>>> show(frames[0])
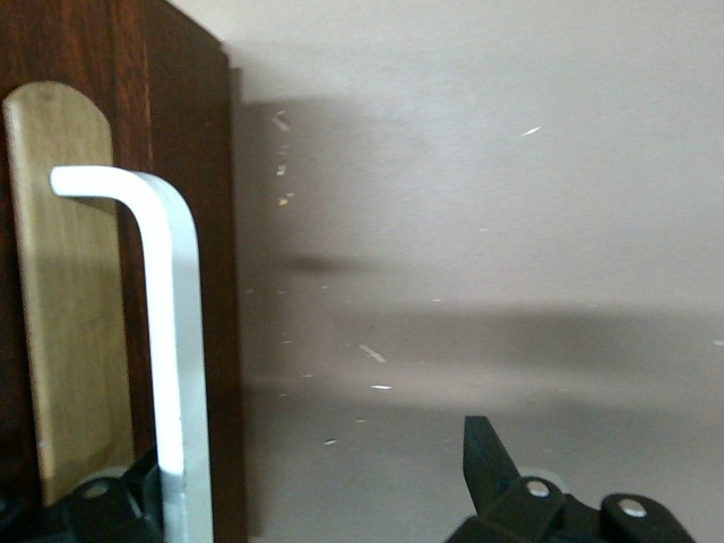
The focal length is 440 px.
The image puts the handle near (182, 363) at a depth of 12 centimetres.
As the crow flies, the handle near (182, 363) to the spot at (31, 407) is 5 centimetres.
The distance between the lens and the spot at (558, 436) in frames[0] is 25 centimetres.
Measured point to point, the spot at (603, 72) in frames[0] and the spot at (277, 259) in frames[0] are 21 centimetres apart.
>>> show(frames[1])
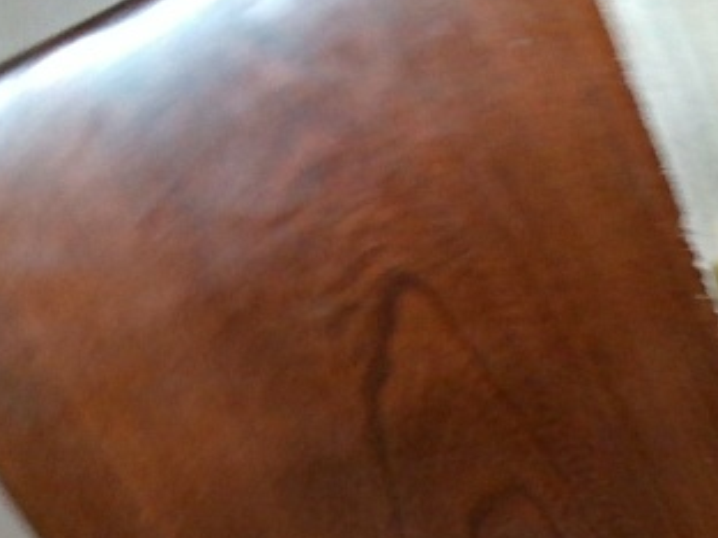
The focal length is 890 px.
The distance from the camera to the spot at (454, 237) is 30 centimetres.
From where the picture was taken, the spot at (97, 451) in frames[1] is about 31 centimetres away.
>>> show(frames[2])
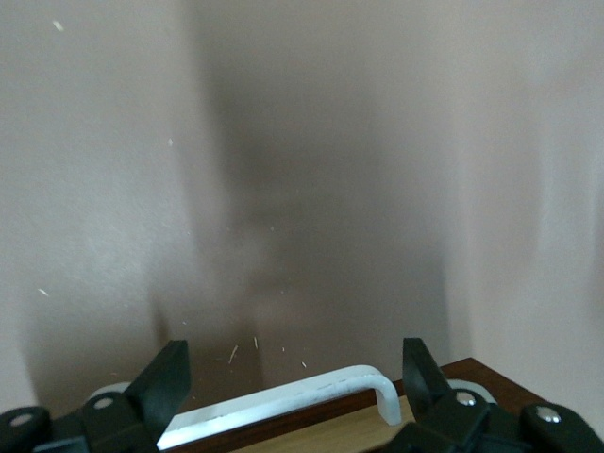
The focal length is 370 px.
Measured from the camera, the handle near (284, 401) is 17 centimetres away.
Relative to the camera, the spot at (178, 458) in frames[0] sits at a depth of 12 centimetres.
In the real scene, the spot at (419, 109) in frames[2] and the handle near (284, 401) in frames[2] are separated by 28 centimetres, point to point.
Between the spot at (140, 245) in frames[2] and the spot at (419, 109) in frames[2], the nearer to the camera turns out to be the spot at (140, 245) in frames[2].
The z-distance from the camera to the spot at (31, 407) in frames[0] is 13 centimetres.
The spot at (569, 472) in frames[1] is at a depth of 32 centimetres.
